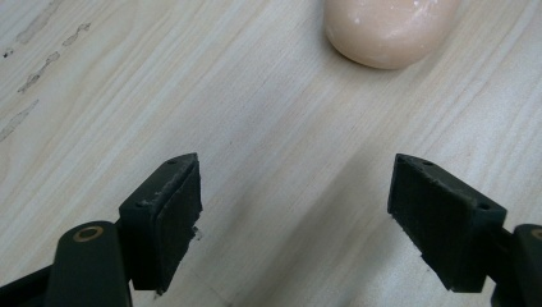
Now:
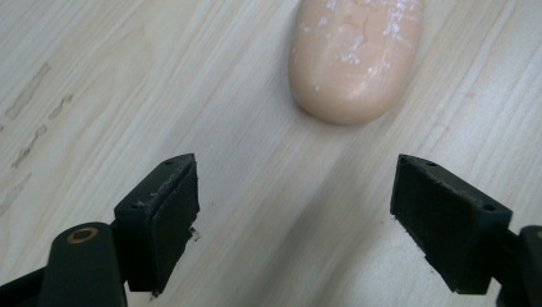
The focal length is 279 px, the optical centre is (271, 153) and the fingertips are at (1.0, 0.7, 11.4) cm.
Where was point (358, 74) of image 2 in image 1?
[403, 7]
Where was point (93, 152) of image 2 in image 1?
[107, 83]
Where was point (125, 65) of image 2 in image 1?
out of view
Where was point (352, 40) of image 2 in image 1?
out of view
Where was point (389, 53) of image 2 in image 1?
out of view
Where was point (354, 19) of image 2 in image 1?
out of view
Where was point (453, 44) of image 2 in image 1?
out of view
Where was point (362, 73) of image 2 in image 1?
[407, 6]
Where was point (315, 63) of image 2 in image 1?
out of view
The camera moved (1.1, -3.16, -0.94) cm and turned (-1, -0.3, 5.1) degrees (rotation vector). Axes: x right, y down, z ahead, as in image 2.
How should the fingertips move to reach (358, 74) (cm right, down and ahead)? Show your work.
Match in image 1: (403, 7)
Lens distortion: small
Corrected for the turn = (403, 7) rotated by (1, 0.3, -5.1) degrees = (392, -11)
Disparity in y = -11 - 74 = -85 px
Pixels from centre = -11 - 153 = -164 px
Depth = (focal length × move down - pixels from centre × move ahead) / disparity = (279 × (-3.16) - (-164) × (-0.94)) / (-85) = (-881.64 - 154.16) / (-85) = -1035.8 / (-85) = 12.2 cm
Right of the camera = (x - centre x) × depth / focal length = (358 - 271) × 12.2 / 279 = 3.8 cm
Down from the camera = (y - centre y) × depth / focal length = (74 - 153) × 12.2 / 279 = -3.5 cm
From the fingertips = (right, down, depth) - fingertips = (3.8, -3.5, 12.2) - (1.0, 0.7, 11.4) = (2.8, -4.2, 0.8) cm
Between the fingers? no
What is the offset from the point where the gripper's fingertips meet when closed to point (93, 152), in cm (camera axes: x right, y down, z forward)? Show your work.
Match in image 1: (107, 83)
Lens distortion: small
Corrected for the turn = (107, 83) rotated by (1, 0.3, -5.1) degrees = (103, 93)
Disparity in y = 93 - 152 = -59 px
Pixels from centre = 93 - 153 = -60 px
Depth = (focal length × move down - pixels from centre × move ahead) / disparity = (279 × (-3.16) - (-60) × (-0.94)) / (-59) = (-881.64 - 56.4) / (-59) = -938.04 / (-59) = 15.9 cm
Right of the camera = (x - centre x) × depth / focal length = (93 - 271) × 15.9 / 279 = -10.1 cm
Down from the camera = (y - centre y) × depth / focal length = (152 - 153) × 15.9 / 279 = -0.1 cm
From the fingertips = (right, down, depth) - fingertips = (-10.1, -0.1, 15.9) - (1.0, 0.7, 11.4) = (-11.1, -0.8, 4.5) cm
Between the fingers? no
